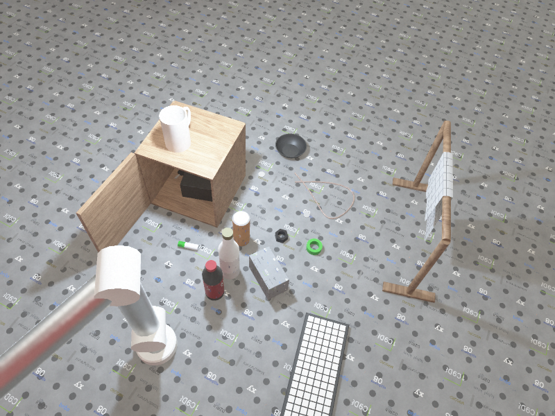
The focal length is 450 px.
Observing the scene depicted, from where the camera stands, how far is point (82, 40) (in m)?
1.99

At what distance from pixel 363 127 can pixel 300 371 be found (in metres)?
0.98

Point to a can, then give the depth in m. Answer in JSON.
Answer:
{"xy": [241, 228], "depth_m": 1.361}

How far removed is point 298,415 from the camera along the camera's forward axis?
117.2cm

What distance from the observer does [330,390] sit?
47.57 inches

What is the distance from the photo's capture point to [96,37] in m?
2.01

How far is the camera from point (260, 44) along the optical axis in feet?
6.70

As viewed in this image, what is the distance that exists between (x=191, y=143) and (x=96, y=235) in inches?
15.08

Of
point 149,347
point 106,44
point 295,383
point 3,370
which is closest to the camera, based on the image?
point 3,370

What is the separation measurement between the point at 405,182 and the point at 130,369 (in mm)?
1087

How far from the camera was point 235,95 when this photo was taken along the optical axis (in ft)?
6.07

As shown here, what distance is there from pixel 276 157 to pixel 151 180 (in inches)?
18.38

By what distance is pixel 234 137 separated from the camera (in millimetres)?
1370

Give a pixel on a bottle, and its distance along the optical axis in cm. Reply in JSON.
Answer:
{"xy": [213, 281], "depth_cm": 124.4}

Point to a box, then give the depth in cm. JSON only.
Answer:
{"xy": [268, 272], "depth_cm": 132.6}

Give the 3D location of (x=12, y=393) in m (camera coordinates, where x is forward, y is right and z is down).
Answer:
(1.176, -0.688, 0.483)

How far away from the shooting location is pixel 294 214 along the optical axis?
1.54m

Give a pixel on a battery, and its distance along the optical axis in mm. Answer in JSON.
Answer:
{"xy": [188, 245], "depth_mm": 1429}

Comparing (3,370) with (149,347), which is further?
(149,347)

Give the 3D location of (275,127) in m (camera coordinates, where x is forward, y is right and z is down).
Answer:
(1.762, -0.007, -0.315)

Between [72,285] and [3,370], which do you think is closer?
[3,370]
